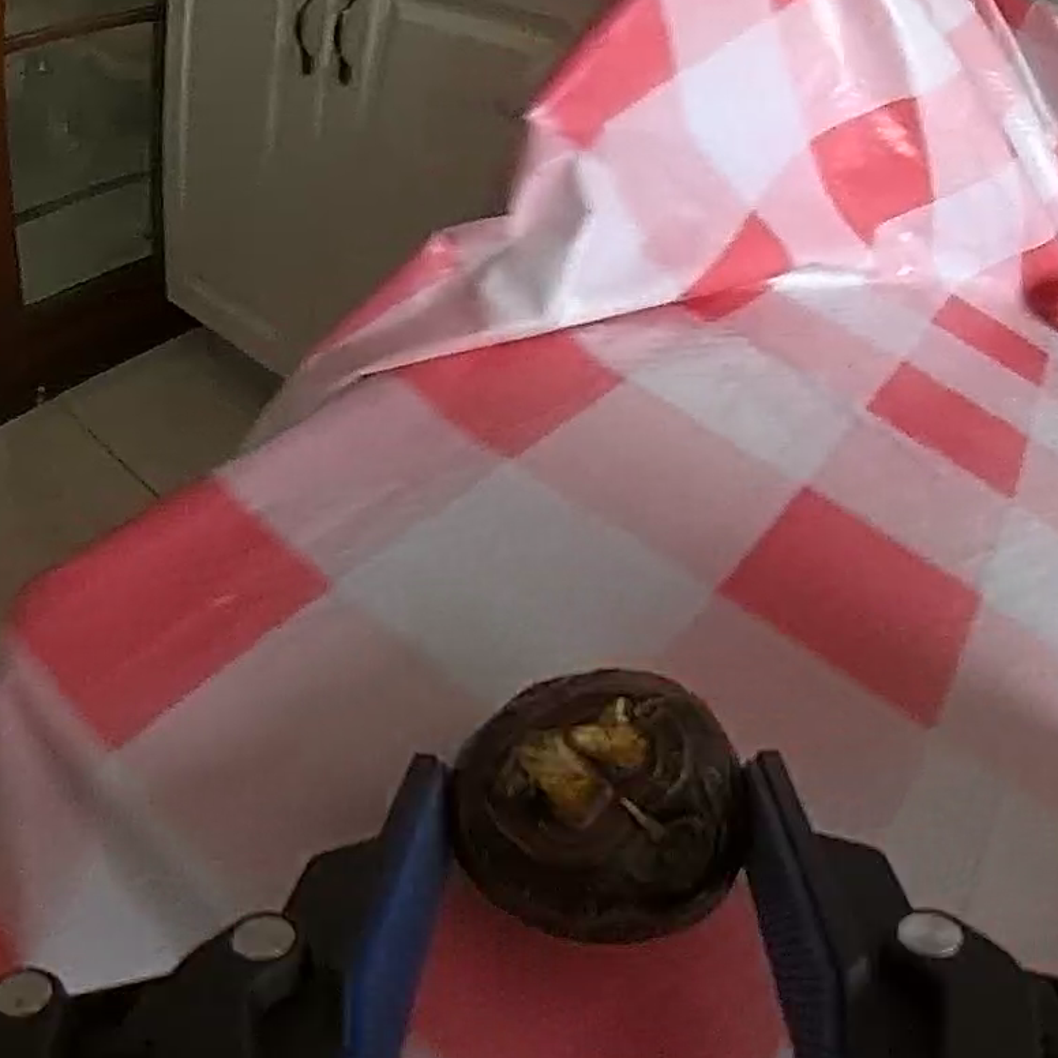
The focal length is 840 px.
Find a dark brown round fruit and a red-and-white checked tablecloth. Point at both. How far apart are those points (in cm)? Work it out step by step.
Dark brown round fruit: at (597, 826), depth ≈ 10.1 cm
Red-and-white checked tablecloth: at (742, 494), depth ≈ 21.0 cm
Offset across the image ≈ 6.3 cm
Depth offset = 21.0 - 10.1 = 10.9 cm
Straight-line distance = sqrt(offset across the image^2 + depth offset^2) = sqrt(6.3^2 + 10.9^2) = 12.6 cm
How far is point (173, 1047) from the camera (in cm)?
5.7
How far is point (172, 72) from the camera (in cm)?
92.3
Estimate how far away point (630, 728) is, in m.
0.109
